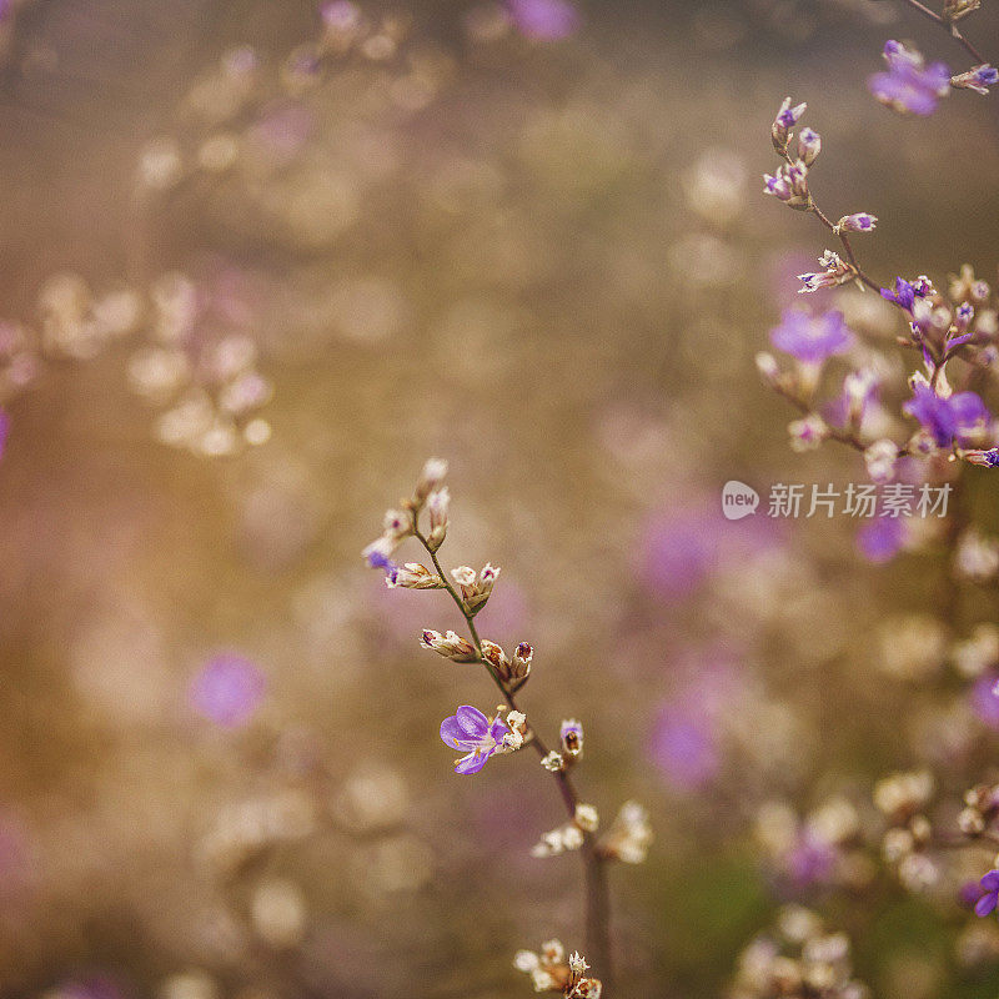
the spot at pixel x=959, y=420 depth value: 3 inches
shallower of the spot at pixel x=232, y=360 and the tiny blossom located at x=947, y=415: The tiny blossom located at x=947, y=415
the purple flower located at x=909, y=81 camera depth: 4 inches
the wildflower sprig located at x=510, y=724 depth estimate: 3 inches
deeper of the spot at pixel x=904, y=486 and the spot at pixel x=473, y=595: The spot at pixel x=904, y=486
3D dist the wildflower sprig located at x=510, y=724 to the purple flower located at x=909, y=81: 3 inches
